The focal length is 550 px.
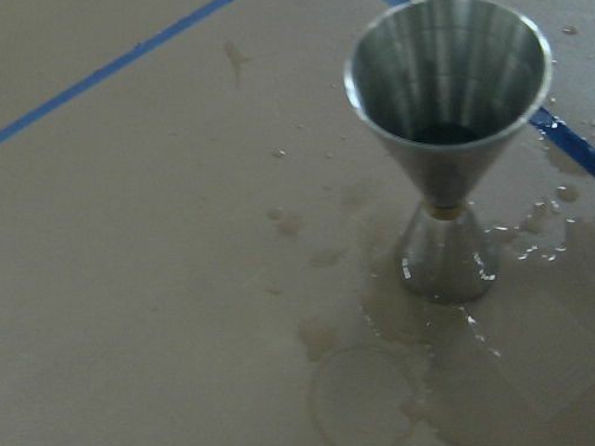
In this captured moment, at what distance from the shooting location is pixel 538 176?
0.780 ft

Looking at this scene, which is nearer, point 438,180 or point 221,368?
point 438,180

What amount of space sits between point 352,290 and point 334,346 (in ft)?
0.082

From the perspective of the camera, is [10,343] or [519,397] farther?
[10,343]

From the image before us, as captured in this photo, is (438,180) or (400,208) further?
(400,208)

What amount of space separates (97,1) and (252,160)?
0.610ft

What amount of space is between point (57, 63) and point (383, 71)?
270 millimetres

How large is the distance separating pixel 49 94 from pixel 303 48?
0.159 meters

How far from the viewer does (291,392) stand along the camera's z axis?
8.71 inches

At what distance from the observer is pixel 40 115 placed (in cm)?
32.9

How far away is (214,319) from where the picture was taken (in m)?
0.243

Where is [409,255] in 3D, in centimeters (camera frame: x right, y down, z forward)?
(4.6, 1.3, 22.7)

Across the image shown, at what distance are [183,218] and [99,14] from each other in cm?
17.9

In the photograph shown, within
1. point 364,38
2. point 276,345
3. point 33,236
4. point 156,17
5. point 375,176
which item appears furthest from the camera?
point 156,17

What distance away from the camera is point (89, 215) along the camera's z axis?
28.6 cm

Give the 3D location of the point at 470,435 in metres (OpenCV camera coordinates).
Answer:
(0.062, 0.076, 0.199)

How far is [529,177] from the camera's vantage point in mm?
238

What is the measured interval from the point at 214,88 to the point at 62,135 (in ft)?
0.305

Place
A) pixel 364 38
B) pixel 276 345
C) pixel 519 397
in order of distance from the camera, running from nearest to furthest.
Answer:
pixel 364 38 → pixel 519 397 → pixel 276 345

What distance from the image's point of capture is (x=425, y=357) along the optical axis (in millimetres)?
215

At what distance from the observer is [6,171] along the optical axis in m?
0.315

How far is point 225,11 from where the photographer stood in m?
0.334

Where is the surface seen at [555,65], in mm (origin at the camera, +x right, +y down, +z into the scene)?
(124, -75, 262)
